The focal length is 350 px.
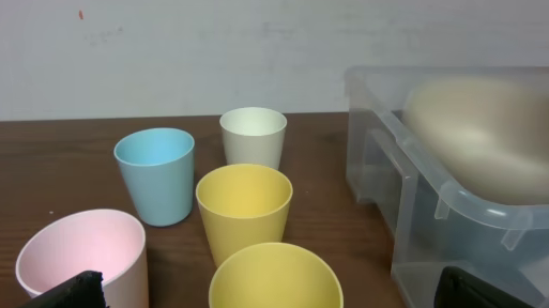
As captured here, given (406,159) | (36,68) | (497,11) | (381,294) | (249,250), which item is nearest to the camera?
(249,250)

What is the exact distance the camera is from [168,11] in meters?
0.509

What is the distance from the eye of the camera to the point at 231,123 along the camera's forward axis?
15.89 inches

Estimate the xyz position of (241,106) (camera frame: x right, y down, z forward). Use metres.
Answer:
(-0.058, -0.081, 0.598)

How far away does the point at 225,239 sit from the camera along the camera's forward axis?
0.864ft

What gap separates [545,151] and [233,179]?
0.294 m

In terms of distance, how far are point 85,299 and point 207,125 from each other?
0.495 metres

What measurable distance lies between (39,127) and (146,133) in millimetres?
308

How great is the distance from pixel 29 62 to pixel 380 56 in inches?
21.83

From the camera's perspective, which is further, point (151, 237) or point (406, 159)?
point (151, 237)

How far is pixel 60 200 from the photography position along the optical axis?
0.384 metres

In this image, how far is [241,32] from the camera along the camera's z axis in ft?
1.762

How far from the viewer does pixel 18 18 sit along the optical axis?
1.609 ft

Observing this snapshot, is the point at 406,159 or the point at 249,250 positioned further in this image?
the point at 406,159

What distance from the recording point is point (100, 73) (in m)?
0.541

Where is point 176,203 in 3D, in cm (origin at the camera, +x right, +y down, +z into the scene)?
(-9.9, 5.0, 34.4)

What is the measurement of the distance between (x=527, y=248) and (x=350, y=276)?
5.65 inches

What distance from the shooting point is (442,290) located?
0.081 m

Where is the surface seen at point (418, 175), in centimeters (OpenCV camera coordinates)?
(9.8, 1.5, 24.0)

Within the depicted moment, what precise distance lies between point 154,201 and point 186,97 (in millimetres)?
285

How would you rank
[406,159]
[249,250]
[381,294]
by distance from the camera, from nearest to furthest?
[249,250]
[406,159]
[381,294]

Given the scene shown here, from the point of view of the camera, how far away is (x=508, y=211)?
0.598 feet

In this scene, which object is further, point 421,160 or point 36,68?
point 36,68
